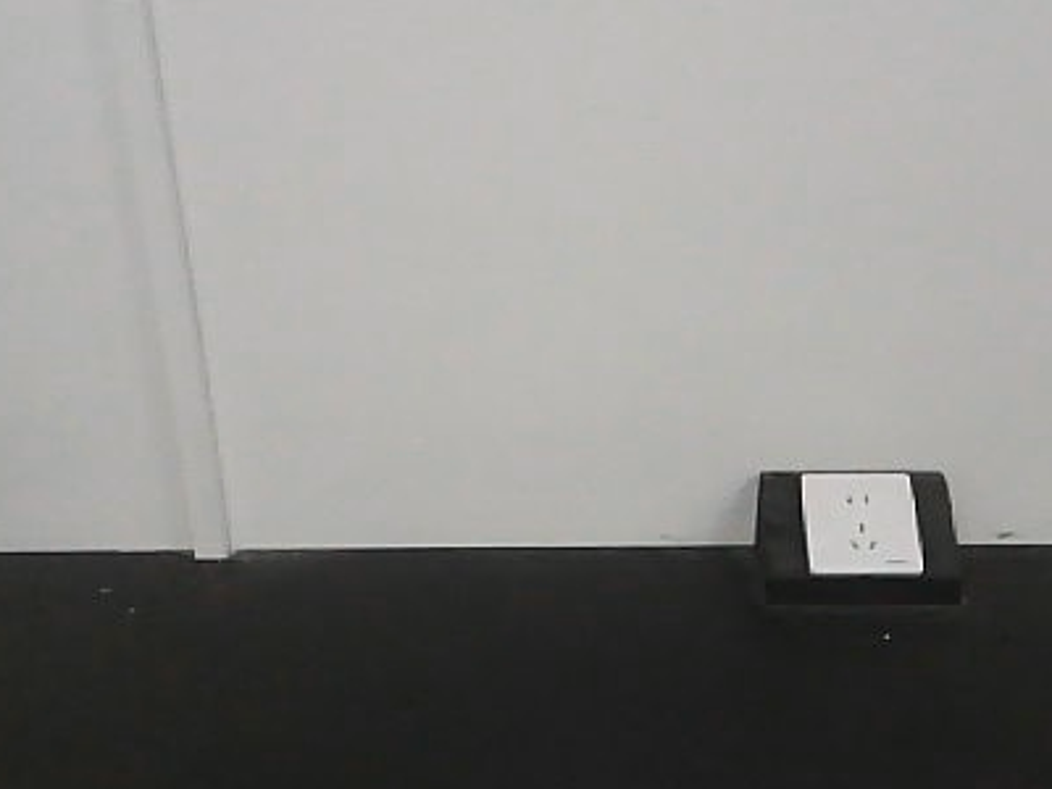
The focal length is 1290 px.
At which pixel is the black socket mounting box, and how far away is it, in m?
(827, 540), 0.970 m
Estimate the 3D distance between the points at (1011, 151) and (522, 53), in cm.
35.3
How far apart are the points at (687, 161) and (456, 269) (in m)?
0.19
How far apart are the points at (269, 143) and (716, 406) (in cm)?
38.0
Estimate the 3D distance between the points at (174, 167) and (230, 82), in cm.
7.3
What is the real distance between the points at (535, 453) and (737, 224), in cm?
24.0
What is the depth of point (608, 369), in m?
0.99
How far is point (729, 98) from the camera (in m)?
0.90
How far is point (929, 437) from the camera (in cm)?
101.2
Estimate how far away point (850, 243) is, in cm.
94.6
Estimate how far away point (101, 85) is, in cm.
89.9
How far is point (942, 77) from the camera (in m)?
0.90
